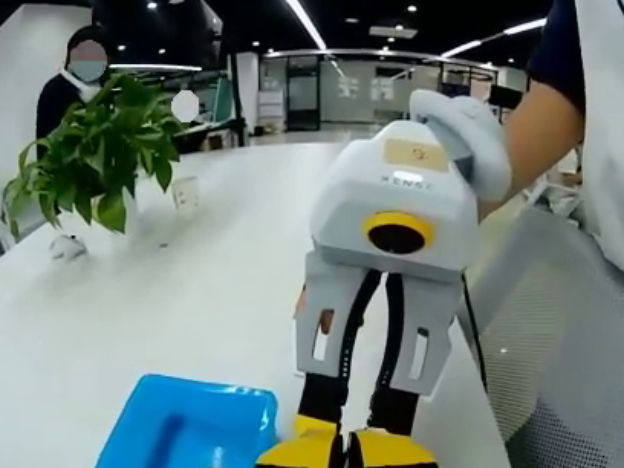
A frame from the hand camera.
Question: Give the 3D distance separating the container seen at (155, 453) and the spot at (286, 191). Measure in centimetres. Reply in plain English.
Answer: The distance is about 71.1cm.

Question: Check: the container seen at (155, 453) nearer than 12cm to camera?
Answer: No

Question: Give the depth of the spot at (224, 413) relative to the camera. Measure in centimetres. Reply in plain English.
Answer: I'd estimate 22.5cm.

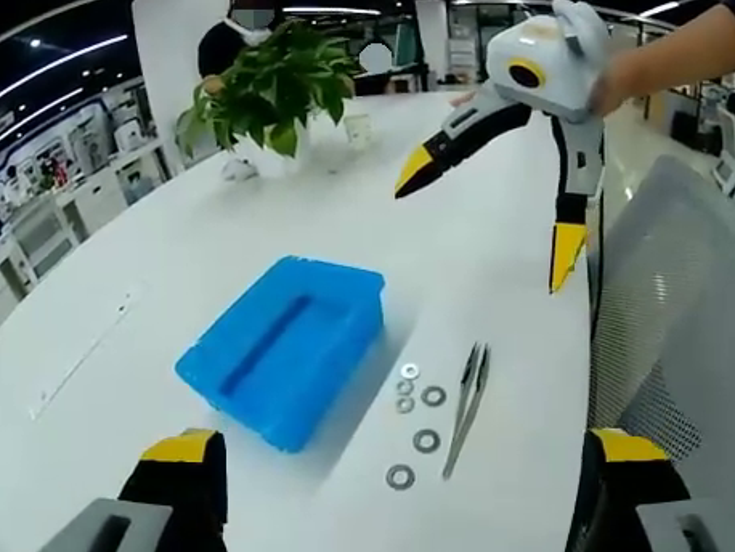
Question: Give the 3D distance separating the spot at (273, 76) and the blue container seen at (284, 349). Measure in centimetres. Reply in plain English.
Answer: The distance is about 48.2cm.

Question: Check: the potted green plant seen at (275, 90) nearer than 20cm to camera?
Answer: No

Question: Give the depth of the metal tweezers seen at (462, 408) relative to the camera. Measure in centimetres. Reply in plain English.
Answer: I'd estimate 23.4cm.

